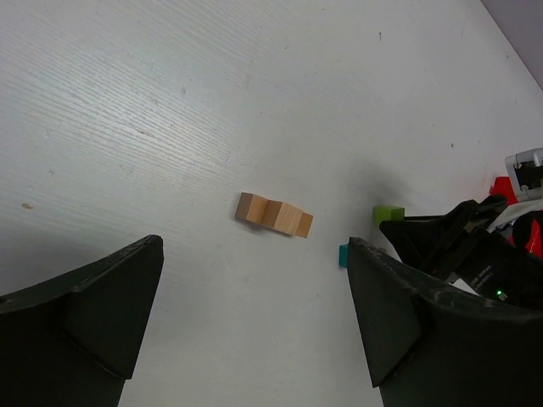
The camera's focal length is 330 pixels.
Q1. Starting at the lime-green block at pixel (382, 212) in the picture, which direction, left or right, leads horizontally to the tan cube at pixel (282, 216)?
(A) left (B) right
A1. A

Q2. Which way, right or left, is the correct direction to pan the camera to centre the lime-green block at pixel (382, 212)?
(A) right (B) left
A2. A

